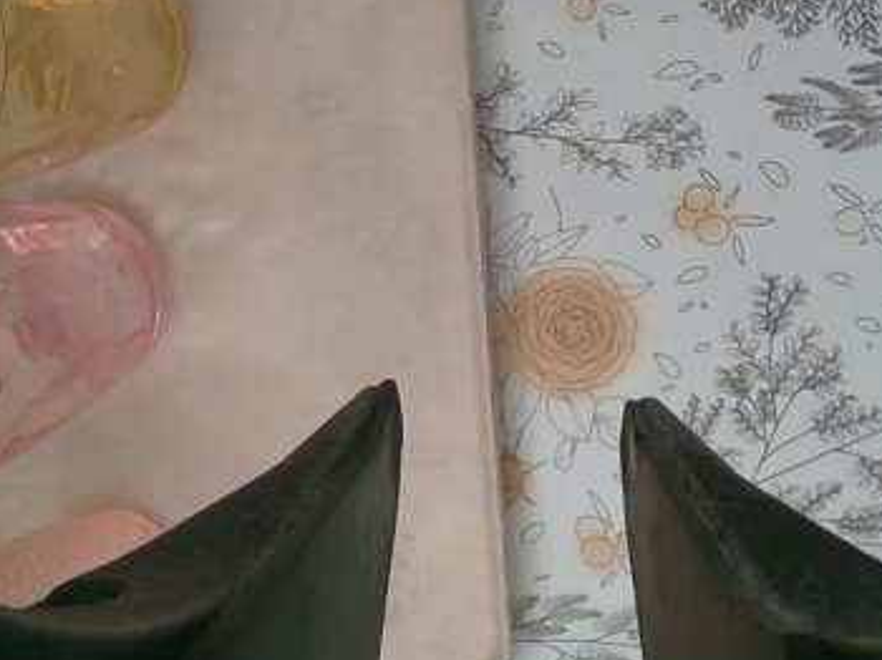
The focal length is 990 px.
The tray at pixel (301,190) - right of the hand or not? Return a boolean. False
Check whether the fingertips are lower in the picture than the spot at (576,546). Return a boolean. False.
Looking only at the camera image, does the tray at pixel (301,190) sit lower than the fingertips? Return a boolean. False.
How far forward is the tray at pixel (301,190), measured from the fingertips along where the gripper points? Around 13.9 centimetres.
